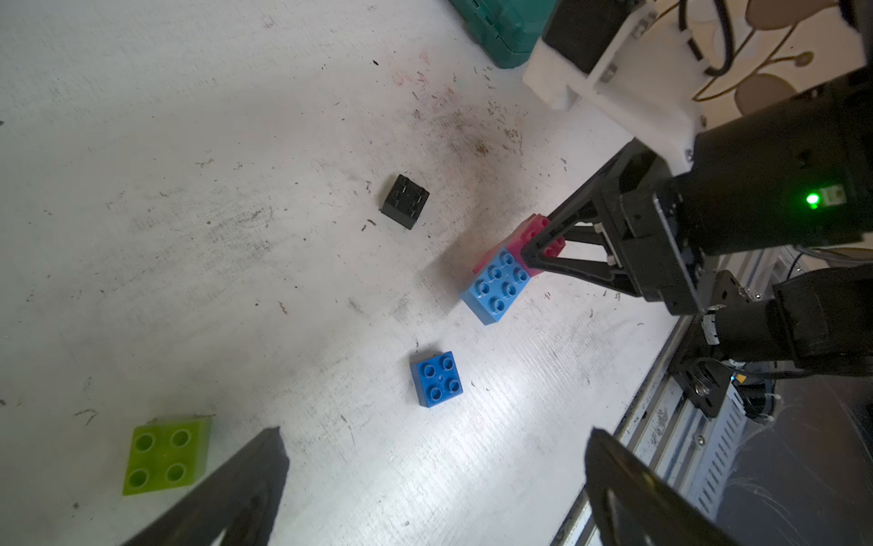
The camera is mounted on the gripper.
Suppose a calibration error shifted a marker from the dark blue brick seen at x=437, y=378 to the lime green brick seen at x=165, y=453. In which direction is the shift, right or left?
Left
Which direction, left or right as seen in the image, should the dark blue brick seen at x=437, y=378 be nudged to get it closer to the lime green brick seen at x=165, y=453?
Left
